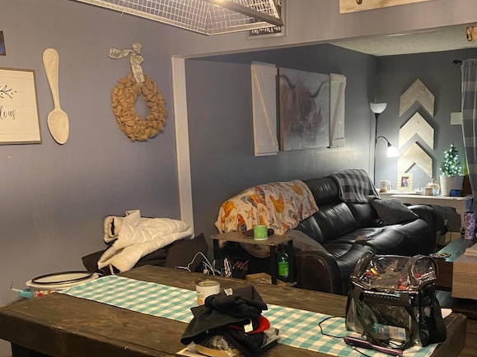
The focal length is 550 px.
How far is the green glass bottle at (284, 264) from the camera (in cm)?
401.6
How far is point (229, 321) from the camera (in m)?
1.623
